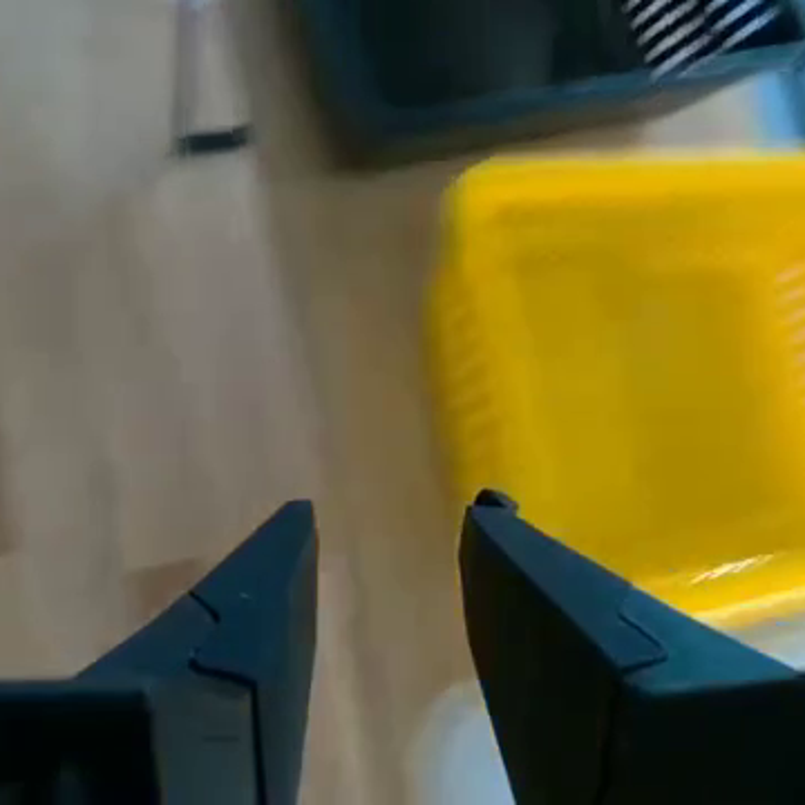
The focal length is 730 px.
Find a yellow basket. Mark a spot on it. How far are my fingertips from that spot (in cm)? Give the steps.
Where the fingertips would meet: at (393, 530), depth ≈ 10.9 cm
Yellow basket: at (716, 381), depth ≈ 40.1 cm
Ahead = object depth - fingertip depth = 40.1 - 10.9 = 29.2 cm
Right of the fingertips ≈ 20.8 cm
Down from the fingertips ≈ -3.2 cm
Distance = sqrt(ahead^2 + right^2 + down^2) = sqrt(29.2^2 + 20.8^2 + (-3.2)^2) = 36.0 cm
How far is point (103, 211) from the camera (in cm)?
35.6
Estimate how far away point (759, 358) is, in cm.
40.7
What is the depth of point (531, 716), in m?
0.078
